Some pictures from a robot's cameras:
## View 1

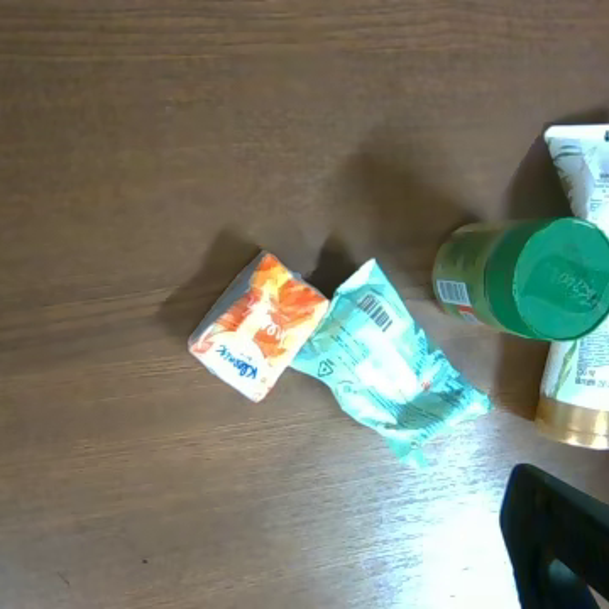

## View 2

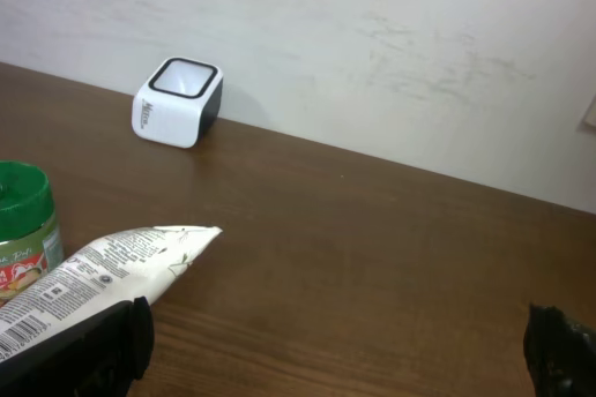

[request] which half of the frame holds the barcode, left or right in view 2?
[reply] Left
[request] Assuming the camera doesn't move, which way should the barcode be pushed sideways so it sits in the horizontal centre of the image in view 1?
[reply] Left
